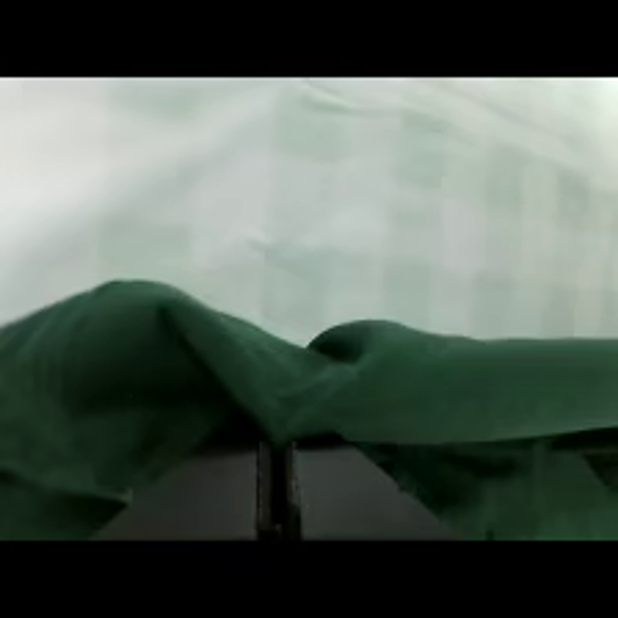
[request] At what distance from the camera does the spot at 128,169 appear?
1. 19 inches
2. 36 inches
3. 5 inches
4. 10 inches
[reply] 4
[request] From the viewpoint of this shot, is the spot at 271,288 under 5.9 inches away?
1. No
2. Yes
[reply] 1
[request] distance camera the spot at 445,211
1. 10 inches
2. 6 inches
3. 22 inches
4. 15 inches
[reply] 4
